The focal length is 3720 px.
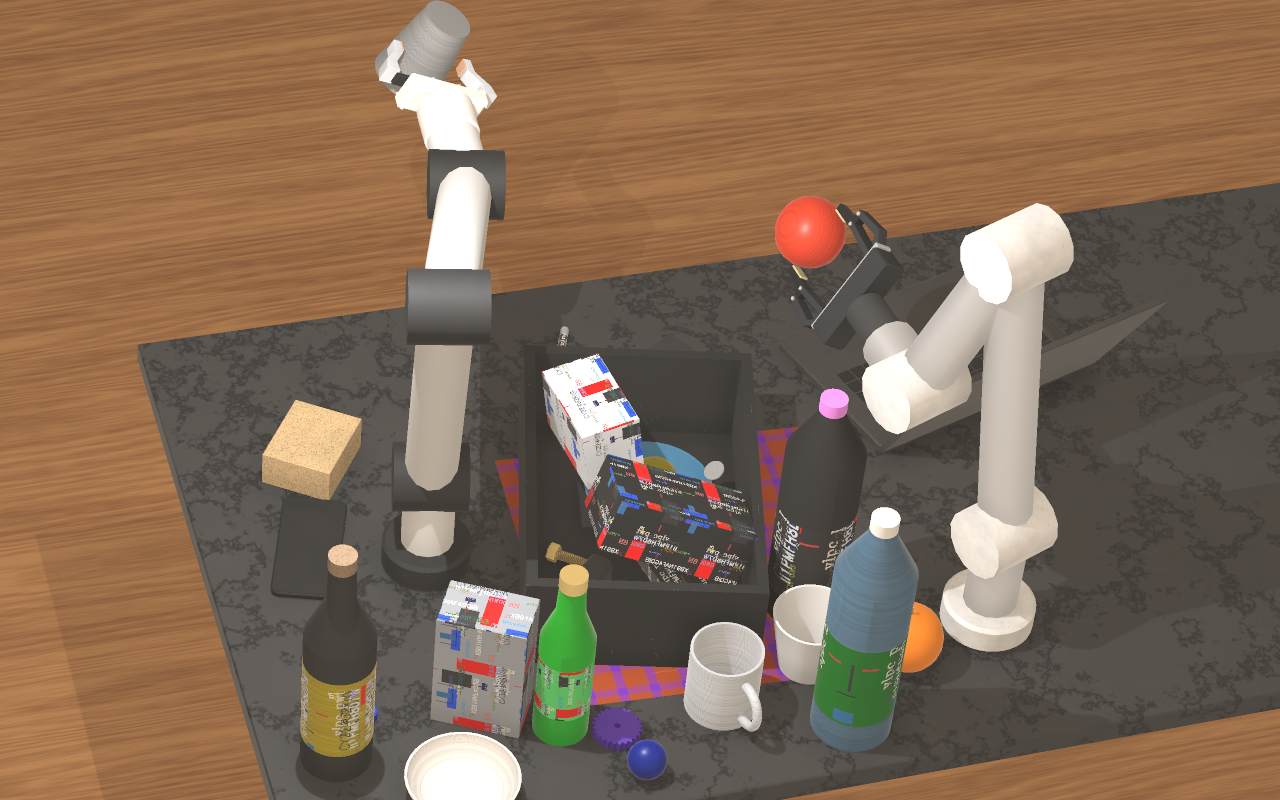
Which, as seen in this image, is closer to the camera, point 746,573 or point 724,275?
point 746,573

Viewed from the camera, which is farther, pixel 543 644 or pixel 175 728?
pixel 175 728

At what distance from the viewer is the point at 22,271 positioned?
5588 millimetres

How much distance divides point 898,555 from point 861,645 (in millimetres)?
114

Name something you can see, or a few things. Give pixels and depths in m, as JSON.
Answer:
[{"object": "bolt", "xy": [562, 555], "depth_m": 4.139}, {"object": "box", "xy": [670, 520], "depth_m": 4.000}]

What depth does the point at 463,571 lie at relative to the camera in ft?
13.495

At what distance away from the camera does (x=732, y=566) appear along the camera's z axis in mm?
4046

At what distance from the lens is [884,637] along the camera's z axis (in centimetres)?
386.2

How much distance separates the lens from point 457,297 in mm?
3687

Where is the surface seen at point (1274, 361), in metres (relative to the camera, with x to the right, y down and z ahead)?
(0.767, -0.047, 4.495)

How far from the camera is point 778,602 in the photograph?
4.029 meters

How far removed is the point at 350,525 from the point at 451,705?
1.035 feet

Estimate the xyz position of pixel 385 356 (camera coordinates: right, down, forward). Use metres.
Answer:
(-0.299, -0.051, 4.377)

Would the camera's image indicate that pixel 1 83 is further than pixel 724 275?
Yes

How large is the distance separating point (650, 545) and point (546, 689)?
0.700ft

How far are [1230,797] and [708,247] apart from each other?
127.4 cm

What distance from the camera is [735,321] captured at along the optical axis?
447.1 centimetres

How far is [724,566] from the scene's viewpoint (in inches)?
159.20
